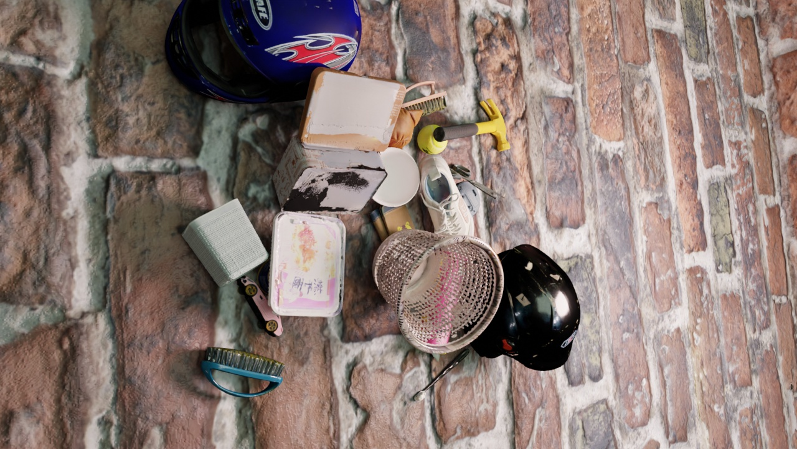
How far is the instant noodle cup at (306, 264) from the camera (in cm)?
98.5
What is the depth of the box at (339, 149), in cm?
100.6
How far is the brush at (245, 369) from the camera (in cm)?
95.5
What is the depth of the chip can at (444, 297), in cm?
121.3
